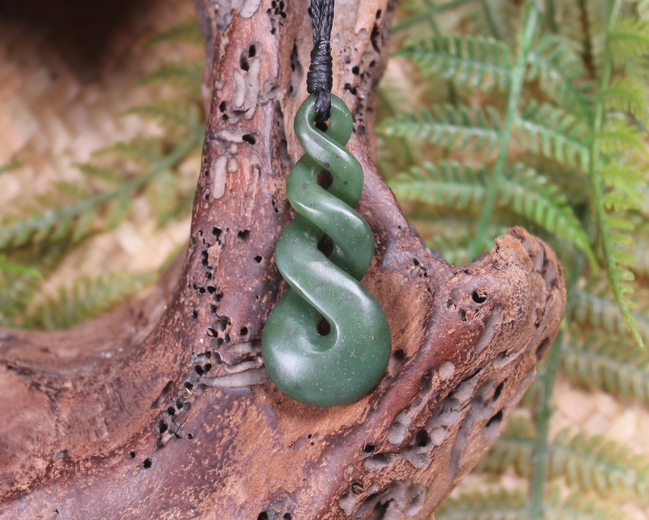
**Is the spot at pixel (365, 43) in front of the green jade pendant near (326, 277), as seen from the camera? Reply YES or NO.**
NO.

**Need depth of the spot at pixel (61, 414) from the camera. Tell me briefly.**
The z-distance from the camera to the spot at pixel (61, 414) is 5.5 inches.

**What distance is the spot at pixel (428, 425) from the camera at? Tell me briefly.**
The z-distance from the camera to the spot at pixel (428, 425) is 5.2 inches.

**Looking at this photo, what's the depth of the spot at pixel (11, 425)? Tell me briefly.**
The distance from the camera to the spot at pixel (11, 425) is 5.4 inches.

